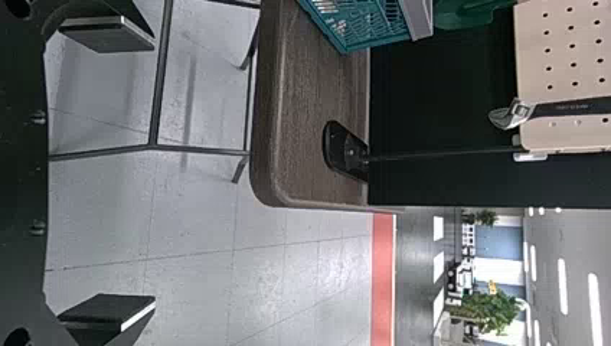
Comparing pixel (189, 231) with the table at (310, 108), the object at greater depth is pixel (189, 231).
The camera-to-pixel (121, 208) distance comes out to 34.6 inches.
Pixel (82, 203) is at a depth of 31.3 inches.
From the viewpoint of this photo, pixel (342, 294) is 83.7 inches away.
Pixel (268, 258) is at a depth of 57.0 inches.
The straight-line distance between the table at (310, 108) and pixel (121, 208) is 28.7 inches.
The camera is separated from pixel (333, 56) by 19.1 inches.
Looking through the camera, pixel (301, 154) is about 15.6 inches away.
